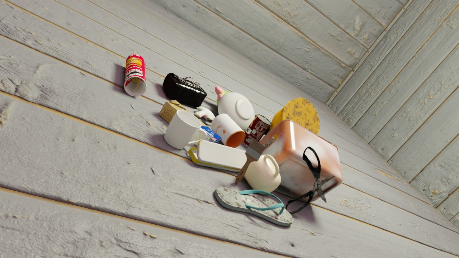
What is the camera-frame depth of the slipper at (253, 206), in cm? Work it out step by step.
Opposite edges: (213, 191), (292, 216)
Real size across the line of sight ≈ 22.8 cm
Size in the image = √((292 - 213)² + (216 - 191)²) = 83 px
Focal length ≈ 330 px
Distance = focal length · real size / size in the image = 330 · 22.8 / 83 = 90.7 cm
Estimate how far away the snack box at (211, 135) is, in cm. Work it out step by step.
Opposite edges: (166, 101), (216, 142)
Real size across the line of sight ≈ 20.6 cm
Size in the image = √((216 - 166)² + (142 - 101)²) = 65 px
Distance = focal length · real size / size in the image = 330 · 20.6 / 65 = 104.6 cm
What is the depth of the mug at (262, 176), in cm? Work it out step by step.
Opposite edges: (268, 154), (268, 192)
Real size across the line of sight ≈ 11.3 cm
Size in the image = 192 - 154 = 38 px
Distance = focal length · real size / size in the image = 330 · 11.3 / 38 = 98.1 cm
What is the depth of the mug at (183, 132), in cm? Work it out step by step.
Opposite edges: (171, 119), (205, 139)
Real size across the line of sight ≈ 11.4 cm
Size in the image = √((205 - 171)² + (139 - 119)²) = 39 px
Distance = focal length · real size / size in the image = 330 · 11.4 / 39 = 96.5 cm
